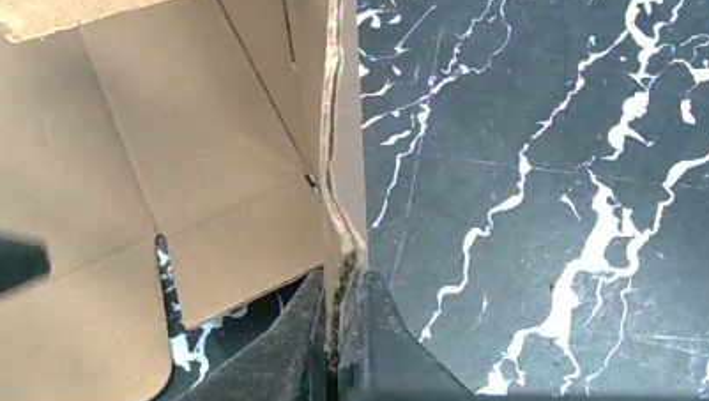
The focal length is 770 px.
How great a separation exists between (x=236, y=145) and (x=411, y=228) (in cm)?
7.5

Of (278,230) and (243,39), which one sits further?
(243,39)

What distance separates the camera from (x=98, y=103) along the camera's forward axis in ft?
1.013

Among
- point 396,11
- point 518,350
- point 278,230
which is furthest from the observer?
point 396,11

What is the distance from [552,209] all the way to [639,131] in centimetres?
4.9

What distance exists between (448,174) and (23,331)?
6.31 inches

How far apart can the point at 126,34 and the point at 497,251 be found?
17.8 cm

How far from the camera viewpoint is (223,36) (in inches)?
12.59

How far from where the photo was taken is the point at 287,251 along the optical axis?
0.272 m

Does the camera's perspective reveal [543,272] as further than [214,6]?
No

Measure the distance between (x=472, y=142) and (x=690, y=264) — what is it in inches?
3.51

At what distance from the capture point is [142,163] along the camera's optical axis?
296mm

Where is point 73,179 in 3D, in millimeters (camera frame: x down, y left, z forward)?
(-8, 106, 295)

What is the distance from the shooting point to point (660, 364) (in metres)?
0.246

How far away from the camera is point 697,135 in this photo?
28.5 cm

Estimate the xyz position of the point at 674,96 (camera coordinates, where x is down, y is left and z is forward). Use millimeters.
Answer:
(-41, -125, 294)

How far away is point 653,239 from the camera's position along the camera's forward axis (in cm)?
26.7

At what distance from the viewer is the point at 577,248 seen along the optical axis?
0.878 feet

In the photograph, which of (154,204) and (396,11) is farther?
(396,11)

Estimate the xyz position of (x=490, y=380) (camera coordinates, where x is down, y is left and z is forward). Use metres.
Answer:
(0.059, -0.045, 0.248)

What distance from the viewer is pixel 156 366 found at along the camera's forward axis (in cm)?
25.9

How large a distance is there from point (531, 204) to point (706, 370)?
0.080 meters

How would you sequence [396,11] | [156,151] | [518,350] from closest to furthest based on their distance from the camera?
[518,350] < [156,151] < [396,11]
